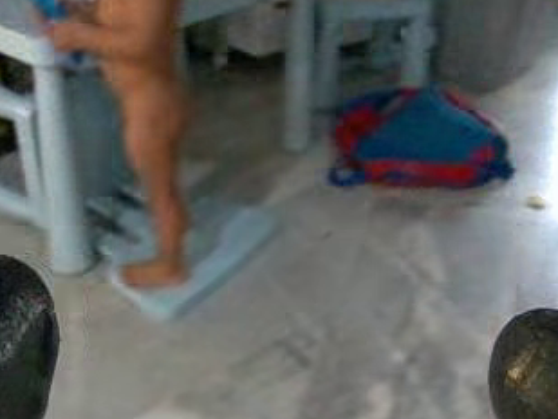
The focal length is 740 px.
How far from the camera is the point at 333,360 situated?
119.2cm

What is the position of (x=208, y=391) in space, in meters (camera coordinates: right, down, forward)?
(-0.109, 0.280, 1.117)

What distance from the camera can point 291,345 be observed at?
3.982ft

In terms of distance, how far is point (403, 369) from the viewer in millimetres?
1184

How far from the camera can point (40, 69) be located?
1.143 meters

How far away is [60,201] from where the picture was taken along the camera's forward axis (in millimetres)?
1261

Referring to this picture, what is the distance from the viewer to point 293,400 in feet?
3.658

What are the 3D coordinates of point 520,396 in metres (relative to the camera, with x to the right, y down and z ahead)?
(0.032, 0.025, 0.099)

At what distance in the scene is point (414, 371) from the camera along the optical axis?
118.6cm

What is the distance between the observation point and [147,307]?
1251 mm

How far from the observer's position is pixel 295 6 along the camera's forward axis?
5.144ft
